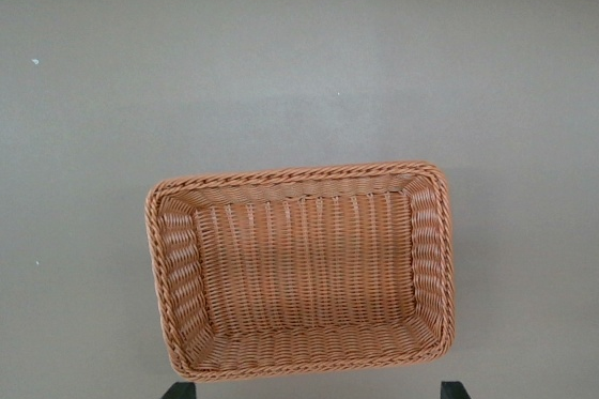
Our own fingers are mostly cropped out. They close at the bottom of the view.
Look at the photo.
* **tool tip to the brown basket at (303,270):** 37.4 cm
